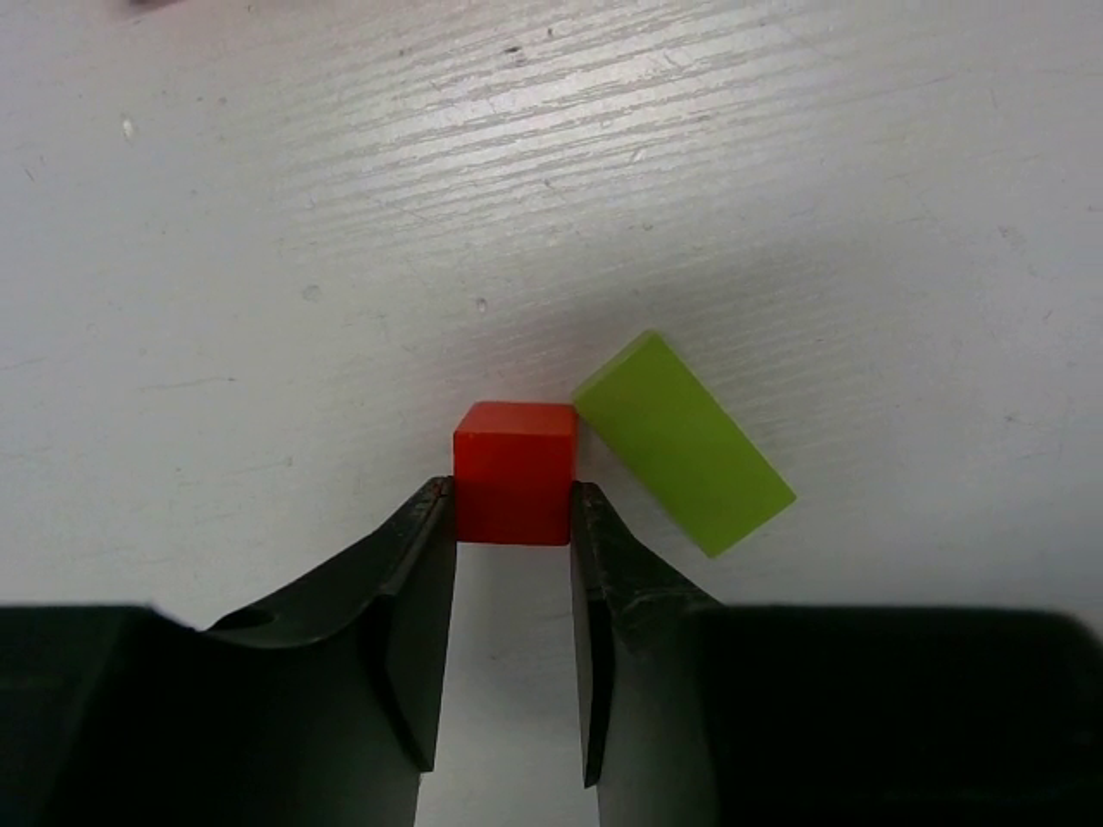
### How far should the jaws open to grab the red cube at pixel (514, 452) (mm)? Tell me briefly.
Around 26 mm, I'd say.

